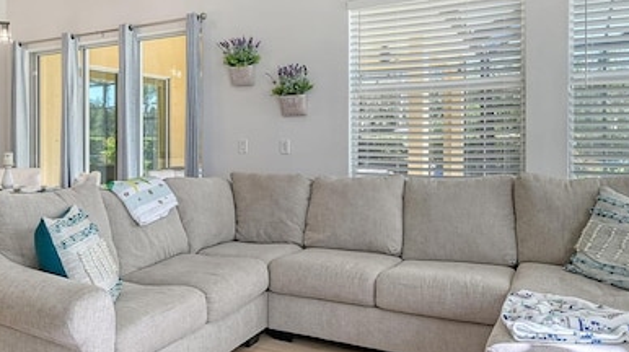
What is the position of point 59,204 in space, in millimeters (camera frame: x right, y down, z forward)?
(-1276, 147, 2582)

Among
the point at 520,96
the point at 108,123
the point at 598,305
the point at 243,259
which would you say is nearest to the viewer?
the point at 598,305

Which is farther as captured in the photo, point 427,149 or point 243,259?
point 427,149

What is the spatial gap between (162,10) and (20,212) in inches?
114

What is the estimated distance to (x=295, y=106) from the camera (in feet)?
13.7

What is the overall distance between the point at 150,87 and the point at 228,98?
3.29 ft

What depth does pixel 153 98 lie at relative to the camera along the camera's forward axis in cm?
504

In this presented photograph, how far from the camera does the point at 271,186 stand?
3.79 metres

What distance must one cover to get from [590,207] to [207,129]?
2.83 metres

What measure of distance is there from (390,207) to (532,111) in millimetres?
1095

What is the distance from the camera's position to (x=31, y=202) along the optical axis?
2.45 m

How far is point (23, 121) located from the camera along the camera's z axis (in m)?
5.49

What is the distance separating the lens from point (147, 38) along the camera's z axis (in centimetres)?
490

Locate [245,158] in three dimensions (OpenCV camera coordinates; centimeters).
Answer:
(-58, -14, 448)

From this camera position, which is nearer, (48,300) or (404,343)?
(48,300)

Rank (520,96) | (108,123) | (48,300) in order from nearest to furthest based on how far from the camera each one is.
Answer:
(48,300) < (520,96) < (108,123)

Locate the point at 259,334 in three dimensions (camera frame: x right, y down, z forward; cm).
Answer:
(-34, 94, 331)

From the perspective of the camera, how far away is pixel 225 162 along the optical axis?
457 centimetres

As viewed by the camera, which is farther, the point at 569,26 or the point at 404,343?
the point at 569,26

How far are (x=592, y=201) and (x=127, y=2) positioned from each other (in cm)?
408

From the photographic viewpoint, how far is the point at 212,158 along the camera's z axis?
15.1ft

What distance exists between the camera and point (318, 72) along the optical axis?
13.7 ft

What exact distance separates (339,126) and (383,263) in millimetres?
1293
